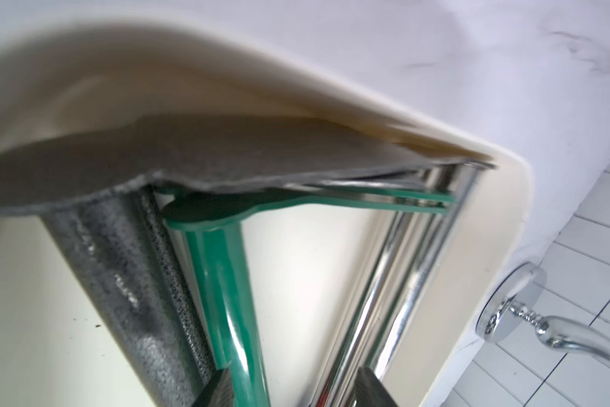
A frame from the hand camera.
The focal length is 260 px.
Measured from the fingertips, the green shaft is 4 cm away.
